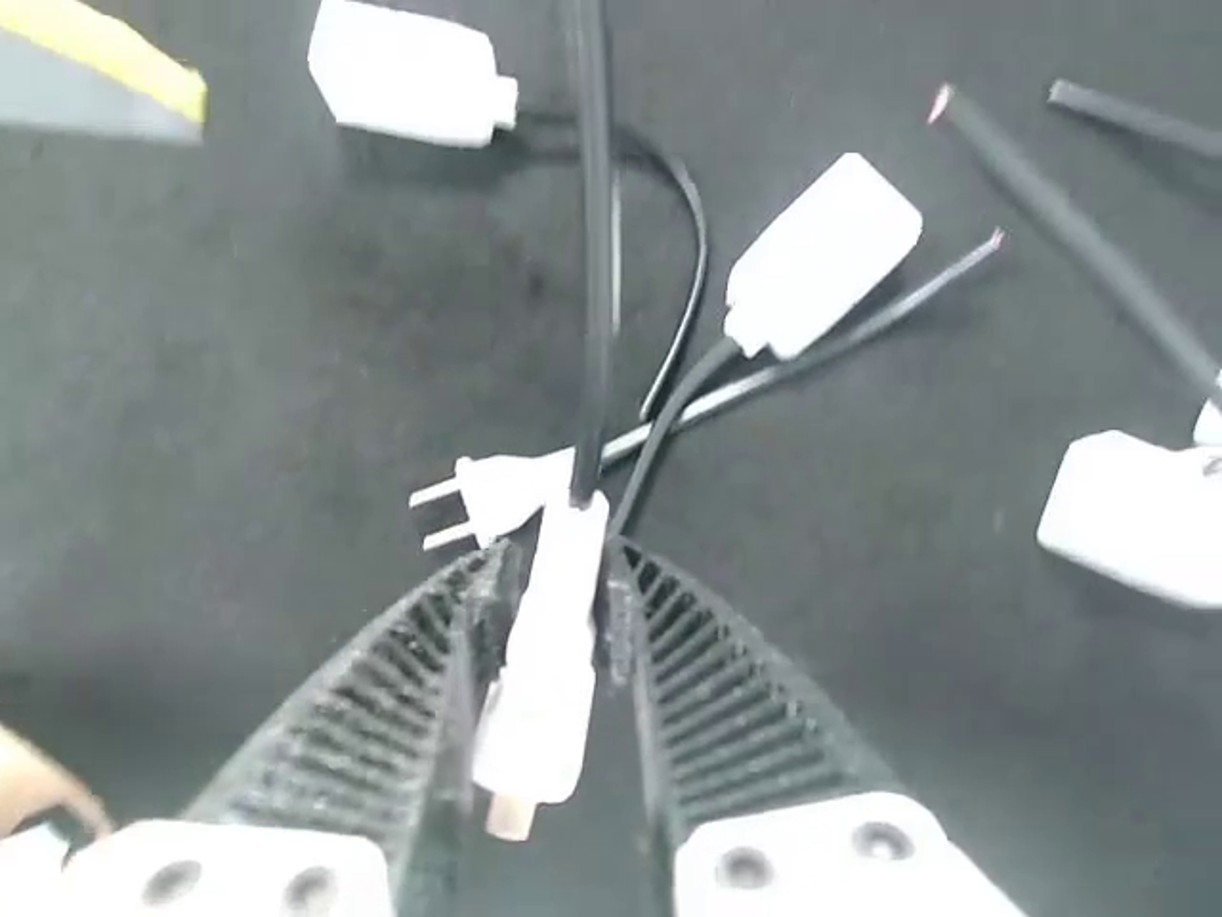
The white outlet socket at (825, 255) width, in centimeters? Roughly 3.3 cm.
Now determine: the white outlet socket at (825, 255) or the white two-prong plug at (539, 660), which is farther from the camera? I'd go with the white outlet socket.
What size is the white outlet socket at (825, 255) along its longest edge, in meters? I'd guess 0.061 m.
